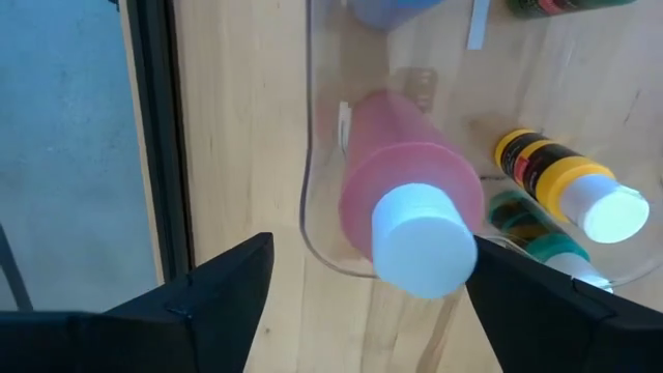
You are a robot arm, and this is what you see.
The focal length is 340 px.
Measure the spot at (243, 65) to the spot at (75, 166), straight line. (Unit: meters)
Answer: 1.266
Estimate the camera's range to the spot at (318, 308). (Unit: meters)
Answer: 0.310
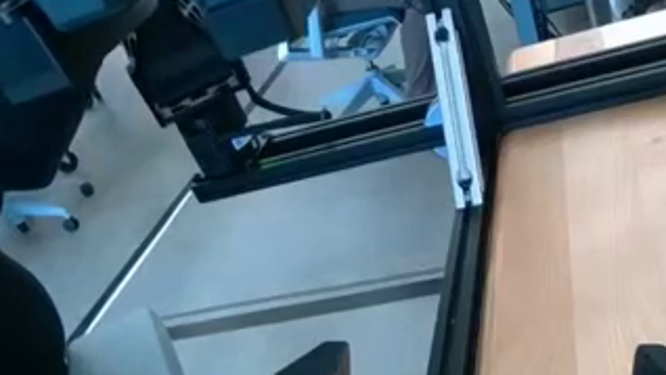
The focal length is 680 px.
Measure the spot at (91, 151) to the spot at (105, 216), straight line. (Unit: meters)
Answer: 1.108
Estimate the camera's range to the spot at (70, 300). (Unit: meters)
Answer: 2.552
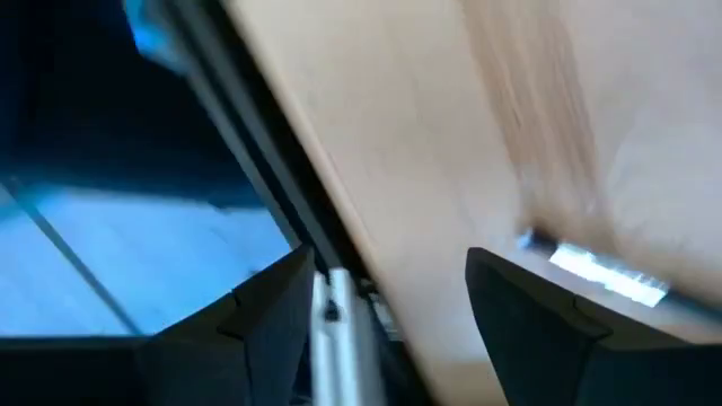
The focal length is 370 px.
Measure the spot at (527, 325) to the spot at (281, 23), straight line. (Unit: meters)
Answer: 0.117
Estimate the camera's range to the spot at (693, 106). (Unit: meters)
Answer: 0.106
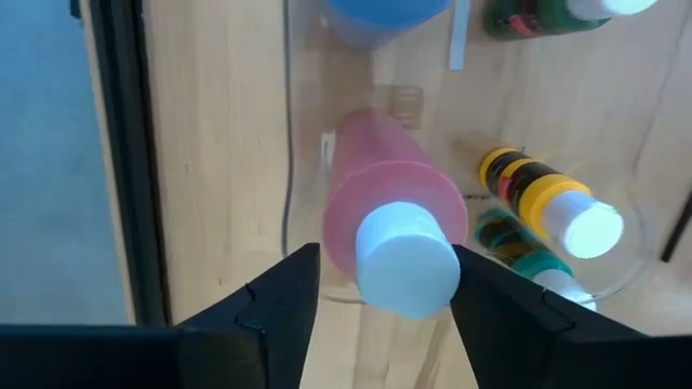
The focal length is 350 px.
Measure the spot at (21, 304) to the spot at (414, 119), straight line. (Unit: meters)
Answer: 1.624
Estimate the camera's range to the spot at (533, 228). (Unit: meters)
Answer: 0.186
